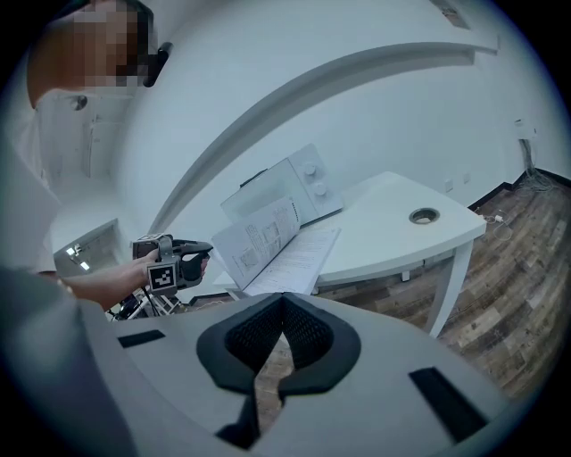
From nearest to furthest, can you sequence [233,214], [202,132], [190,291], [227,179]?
[233,214] < [202,132] < [227,179] < [190,291]

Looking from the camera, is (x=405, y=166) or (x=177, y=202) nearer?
(x=405, y=166)

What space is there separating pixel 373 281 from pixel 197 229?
1.813 m

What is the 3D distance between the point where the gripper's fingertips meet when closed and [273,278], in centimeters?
20.5

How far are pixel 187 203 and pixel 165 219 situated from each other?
63.5 cm

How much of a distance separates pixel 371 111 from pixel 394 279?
3.939 feet

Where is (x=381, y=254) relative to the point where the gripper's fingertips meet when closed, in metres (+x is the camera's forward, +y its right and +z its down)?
(0.102, 0.178, -0.001)

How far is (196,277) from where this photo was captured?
0.853 ft

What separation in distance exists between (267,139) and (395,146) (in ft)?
2.977

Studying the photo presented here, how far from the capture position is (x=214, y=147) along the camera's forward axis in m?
0.891

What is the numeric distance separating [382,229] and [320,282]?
17.8cm

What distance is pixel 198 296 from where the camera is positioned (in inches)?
83.21

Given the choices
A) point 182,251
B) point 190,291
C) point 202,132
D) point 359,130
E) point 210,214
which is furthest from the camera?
point 190,291

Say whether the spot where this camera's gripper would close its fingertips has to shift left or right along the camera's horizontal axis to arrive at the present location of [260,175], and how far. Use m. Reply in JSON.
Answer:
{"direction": "left", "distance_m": 0.085}

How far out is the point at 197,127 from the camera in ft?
2.555

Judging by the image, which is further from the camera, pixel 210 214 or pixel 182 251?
pixel 210 214

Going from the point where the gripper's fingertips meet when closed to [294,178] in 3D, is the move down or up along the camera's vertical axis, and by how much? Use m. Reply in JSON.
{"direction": "up", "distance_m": 0.215}

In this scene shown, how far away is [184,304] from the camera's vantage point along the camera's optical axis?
83.84 inches

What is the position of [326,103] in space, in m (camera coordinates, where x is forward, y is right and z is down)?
(0.691, 0.269, -0.811)

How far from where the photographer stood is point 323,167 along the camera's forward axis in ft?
1.337

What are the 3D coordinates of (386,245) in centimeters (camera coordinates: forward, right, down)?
(21.6, 18.9, 3.8)

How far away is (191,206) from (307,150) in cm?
140.3

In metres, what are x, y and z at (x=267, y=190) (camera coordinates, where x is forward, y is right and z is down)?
(0.487, -0.067, -0.130)

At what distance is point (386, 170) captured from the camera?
772 millimetres

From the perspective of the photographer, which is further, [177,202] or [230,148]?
[177,202]

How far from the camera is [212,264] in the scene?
158.0 cm

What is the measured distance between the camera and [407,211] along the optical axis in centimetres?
25.6
